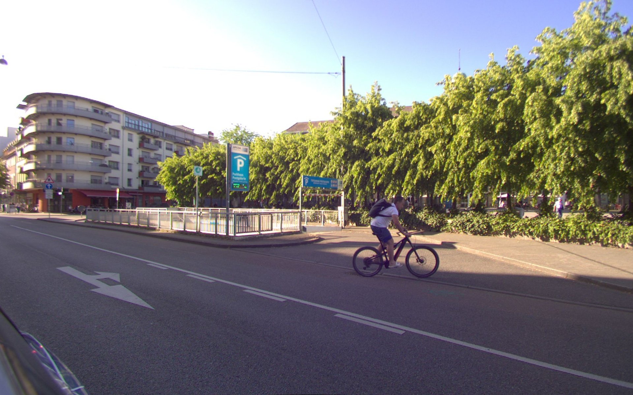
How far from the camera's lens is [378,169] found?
17.8m

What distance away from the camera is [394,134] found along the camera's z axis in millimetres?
16615

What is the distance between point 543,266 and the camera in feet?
25.6

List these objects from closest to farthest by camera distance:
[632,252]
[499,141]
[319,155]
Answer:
[632,252]
[499,141]
[319,155]

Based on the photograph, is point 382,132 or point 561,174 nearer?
point 561,174

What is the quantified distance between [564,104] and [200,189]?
30.4 meters

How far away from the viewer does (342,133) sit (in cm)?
1985

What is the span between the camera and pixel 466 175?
47.3ft

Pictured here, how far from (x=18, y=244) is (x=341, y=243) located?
12.3 metres

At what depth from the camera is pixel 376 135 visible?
60.0ft

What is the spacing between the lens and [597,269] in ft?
24.1

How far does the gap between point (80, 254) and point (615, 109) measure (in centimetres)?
1644

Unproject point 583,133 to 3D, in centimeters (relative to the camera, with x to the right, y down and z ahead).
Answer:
(860, -194, 1039)

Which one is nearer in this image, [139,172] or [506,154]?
[506,154]

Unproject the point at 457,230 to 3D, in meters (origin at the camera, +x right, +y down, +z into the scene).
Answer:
(6.80, 1.57, 15.30)

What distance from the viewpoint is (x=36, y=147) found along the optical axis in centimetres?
5035

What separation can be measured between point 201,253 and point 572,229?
12.7 m

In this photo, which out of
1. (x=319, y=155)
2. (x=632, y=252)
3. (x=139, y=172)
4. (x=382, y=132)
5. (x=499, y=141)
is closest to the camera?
(x=632, y=252)

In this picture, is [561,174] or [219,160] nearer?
[561,174]

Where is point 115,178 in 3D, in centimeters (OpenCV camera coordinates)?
(-3528, -308, 5911)

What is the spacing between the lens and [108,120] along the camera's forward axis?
185 ft

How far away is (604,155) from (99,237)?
20.1 meters

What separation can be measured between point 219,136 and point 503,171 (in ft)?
155
